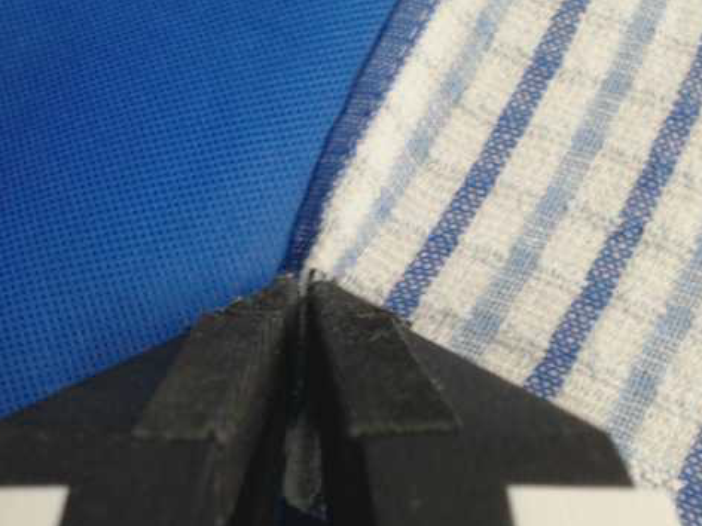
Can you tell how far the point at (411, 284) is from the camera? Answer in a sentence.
The camera is separated from the point at (411, 284) by 15.5 centimetres.
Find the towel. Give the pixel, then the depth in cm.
(607, 149), 16.5 centimetres
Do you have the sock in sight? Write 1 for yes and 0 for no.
0
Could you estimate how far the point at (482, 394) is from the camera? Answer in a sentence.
The point at (482, 394) has a depth from the camera of 9.7 centimetres.
